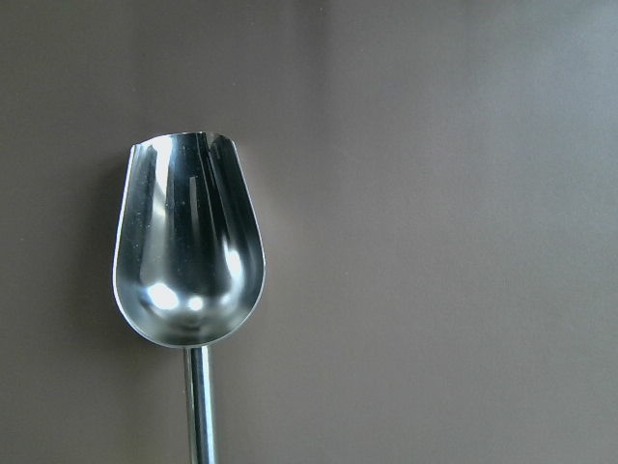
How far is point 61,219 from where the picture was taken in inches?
12.56

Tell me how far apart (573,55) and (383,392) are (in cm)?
28.9

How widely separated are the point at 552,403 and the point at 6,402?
0.410m

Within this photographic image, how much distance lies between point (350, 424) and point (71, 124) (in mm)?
299

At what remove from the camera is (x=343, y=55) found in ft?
1.059

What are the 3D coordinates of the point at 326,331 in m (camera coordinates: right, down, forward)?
(0.012, 0.075, 0.333)

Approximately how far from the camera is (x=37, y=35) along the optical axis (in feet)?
1.024

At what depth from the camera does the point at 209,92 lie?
1.048ft

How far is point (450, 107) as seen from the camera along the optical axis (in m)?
0.328

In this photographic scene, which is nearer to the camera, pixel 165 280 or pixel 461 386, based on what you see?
pixel 165 280

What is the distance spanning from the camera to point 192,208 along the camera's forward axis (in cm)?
30.3

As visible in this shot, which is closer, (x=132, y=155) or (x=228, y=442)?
(x=132, y=155)

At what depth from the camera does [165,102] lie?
1.045 feet

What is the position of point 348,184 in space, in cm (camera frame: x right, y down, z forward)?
(2.8, -3.4, 32.8)

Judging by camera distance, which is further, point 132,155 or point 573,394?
point 573,394

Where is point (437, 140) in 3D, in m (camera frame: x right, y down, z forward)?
(0.094, -0.066, 0.329)

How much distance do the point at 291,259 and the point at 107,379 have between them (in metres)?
0.160

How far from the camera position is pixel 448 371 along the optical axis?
1.111ft

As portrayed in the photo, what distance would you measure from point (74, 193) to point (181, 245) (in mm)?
90

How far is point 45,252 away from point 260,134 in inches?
6.91

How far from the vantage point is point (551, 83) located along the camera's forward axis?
33.1cm
